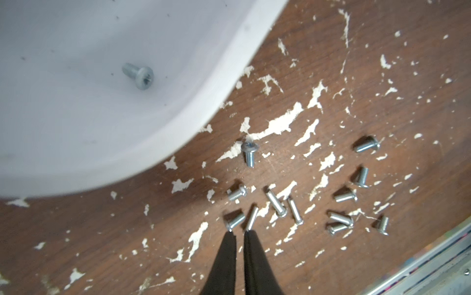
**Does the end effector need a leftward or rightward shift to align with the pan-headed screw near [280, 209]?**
My answer: right.

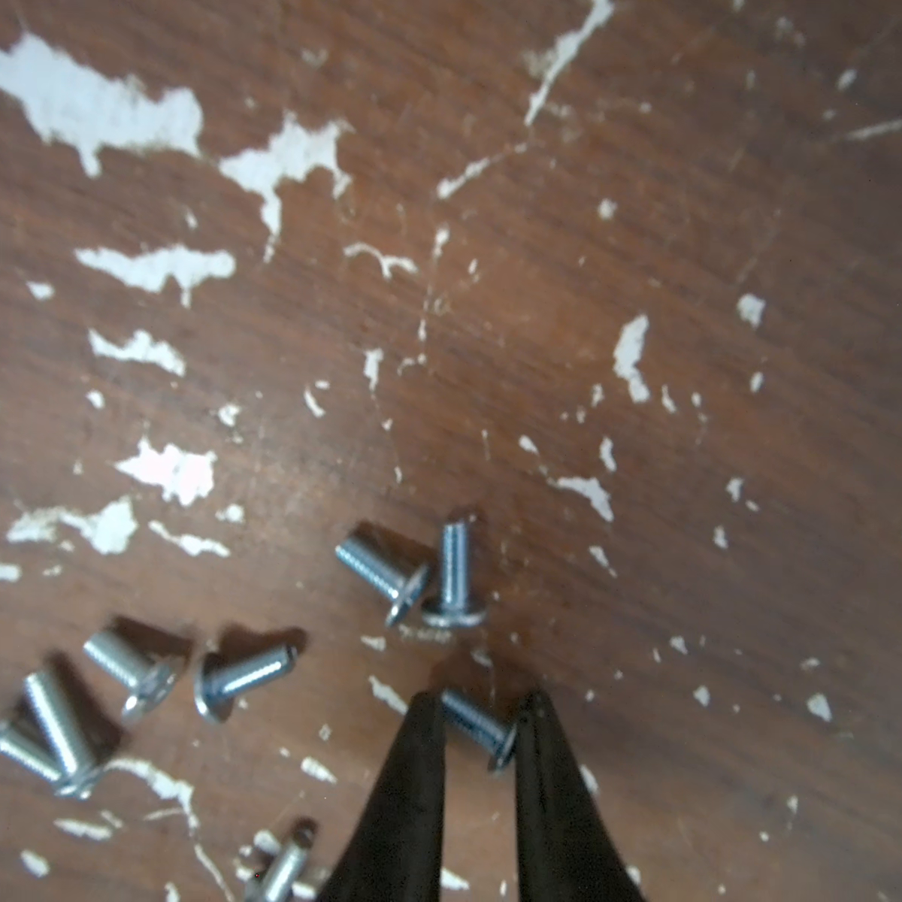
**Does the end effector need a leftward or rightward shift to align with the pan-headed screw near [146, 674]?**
My answer: left.

